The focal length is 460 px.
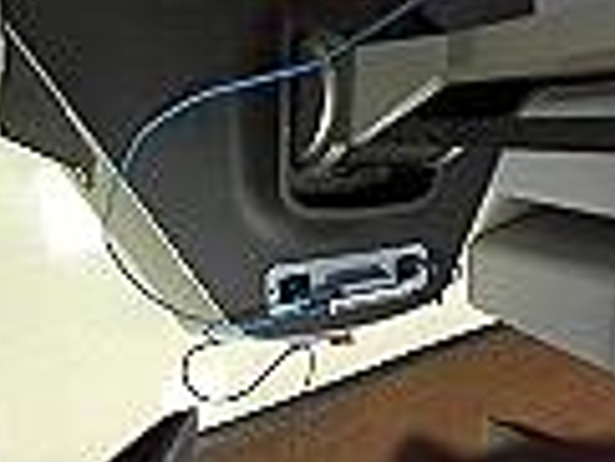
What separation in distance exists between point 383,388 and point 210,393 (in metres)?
0.47

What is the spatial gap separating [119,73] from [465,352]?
1.16m

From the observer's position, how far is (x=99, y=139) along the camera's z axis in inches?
14.44

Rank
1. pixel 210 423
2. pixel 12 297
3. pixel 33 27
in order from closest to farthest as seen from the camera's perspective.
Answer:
pixel 33 27
pixel 12 297
pixel 210 423

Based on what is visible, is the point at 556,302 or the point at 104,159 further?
the point at 556,302

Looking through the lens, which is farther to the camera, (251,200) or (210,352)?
(210,352)

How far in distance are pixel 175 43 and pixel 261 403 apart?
761mm

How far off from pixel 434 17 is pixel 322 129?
0.888 ft

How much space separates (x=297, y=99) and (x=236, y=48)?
7.7 cm

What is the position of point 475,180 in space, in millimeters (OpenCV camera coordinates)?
(217, -66, 626)

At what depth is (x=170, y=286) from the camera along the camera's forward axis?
497 millimetres

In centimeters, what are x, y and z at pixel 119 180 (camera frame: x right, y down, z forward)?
(-15.8, -4.3, 37.5)

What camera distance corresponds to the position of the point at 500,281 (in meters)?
1.15

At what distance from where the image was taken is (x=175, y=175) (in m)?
0.40

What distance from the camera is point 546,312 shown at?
1054 mm

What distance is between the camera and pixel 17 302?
2.168 feet

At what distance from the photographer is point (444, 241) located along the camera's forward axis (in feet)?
1.98

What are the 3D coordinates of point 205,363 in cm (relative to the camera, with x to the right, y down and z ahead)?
(-19.2, 24.9, 85.1)

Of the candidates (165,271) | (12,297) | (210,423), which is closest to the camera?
(165,271)

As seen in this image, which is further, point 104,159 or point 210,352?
point 210,352

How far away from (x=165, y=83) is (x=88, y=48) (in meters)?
0.07

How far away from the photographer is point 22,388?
2.267 ft

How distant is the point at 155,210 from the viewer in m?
0.39
